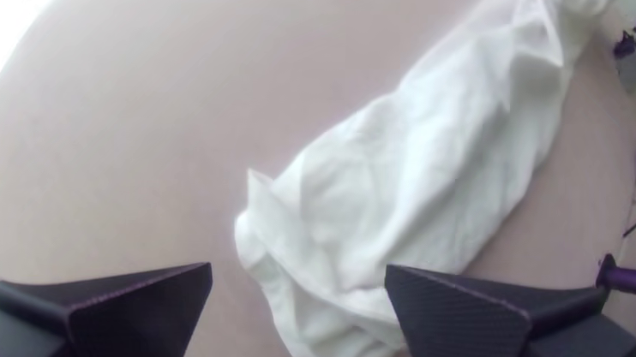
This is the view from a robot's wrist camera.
How far is the point at [349, 116] from where the picture was taken (cm)? Reply in plain English.
That's 19.9 cm.

Does the point at [369, 121] fall at a range of less than 28 cm from the camera?
Yes

Note to self: check how much farther the point at [497, 205] is from the camera than the point at [336, 301]. In cm, please. Reply in plain English.
That's about 2.6 cm.

What distance is there between the point at [336, 301] and the point at [369, 121] (cm)? Reply in plain English.
They're about 10.8 cm apart.

